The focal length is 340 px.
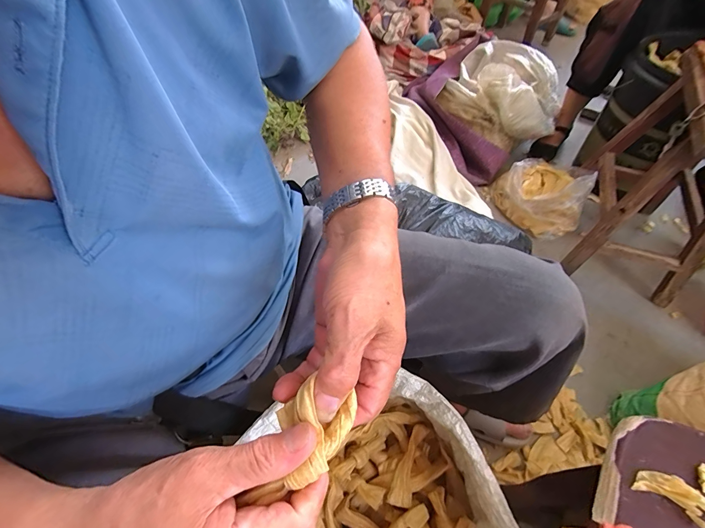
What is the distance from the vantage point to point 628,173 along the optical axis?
3.228 feet

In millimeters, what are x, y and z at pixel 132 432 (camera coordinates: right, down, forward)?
(-200, 153, 313)

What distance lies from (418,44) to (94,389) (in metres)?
1.624

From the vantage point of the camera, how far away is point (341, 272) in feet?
0.720

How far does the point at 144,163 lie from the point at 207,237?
0.068 m

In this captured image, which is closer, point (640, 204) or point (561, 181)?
point (640, 204)

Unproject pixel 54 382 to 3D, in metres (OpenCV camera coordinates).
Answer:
(-0.190, 0.075, 0.219)

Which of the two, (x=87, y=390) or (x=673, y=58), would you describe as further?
(x=673, y=58)

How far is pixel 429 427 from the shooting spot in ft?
1.496

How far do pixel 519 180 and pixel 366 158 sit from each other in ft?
2.909

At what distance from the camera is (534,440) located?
0.685m

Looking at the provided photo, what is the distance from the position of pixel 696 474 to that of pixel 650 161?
0.967 m

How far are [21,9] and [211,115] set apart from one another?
0.102m

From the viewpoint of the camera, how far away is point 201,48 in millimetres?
201

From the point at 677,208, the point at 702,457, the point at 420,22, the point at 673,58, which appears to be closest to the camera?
the point at 702,457

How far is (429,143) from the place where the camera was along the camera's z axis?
111.9cm

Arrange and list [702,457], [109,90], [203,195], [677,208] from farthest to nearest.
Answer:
[677,208]
[702,457]
[203,195]
[109,90]

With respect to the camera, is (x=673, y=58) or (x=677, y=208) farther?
(x=677, y=208)

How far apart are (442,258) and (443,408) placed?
0.541 ft

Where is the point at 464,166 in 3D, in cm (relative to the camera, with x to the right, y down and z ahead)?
(36.9, -32.0, 112.9)

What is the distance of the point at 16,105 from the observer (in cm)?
13.4

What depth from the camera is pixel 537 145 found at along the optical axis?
48.14 inches

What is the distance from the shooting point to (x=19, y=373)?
20.5 cm
